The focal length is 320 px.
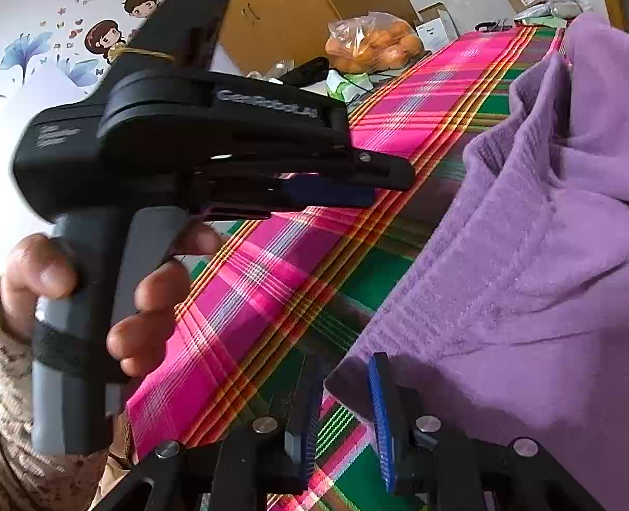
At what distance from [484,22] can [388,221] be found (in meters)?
1.534

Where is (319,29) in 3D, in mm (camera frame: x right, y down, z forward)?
(-4, -918, 1060)

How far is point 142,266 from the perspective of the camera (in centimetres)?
11.1

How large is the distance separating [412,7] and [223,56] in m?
1.044

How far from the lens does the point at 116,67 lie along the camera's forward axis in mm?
84

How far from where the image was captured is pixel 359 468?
110 mm

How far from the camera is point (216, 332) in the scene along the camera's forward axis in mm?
229

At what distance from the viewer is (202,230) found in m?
0.141

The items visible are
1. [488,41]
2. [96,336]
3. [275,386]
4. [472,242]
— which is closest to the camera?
[96,336]

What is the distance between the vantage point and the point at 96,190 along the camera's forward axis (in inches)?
3.79

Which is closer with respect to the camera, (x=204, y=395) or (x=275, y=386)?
(x=275, y=386)

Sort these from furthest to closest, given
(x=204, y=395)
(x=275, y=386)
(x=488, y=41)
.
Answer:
(x=488, y=41) > (x=204, y=395) > (x=275, y=386)

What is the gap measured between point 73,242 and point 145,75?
0.067 m

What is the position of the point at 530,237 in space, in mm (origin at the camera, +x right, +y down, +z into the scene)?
(98, -10, 123)

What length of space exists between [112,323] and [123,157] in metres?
0.061

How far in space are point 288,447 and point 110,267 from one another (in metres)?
0.091

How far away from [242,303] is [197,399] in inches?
3.09

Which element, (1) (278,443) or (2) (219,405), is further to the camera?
(2) (219,405)

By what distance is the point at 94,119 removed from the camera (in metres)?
0.080

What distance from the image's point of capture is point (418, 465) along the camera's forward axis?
0.062 meters

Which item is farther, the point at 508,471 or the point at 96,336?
the point at 96,336

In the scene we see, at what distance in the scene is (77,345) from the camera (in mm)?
96

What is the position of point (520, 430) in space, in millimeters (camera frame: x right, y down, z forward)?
(72, 61, 83)
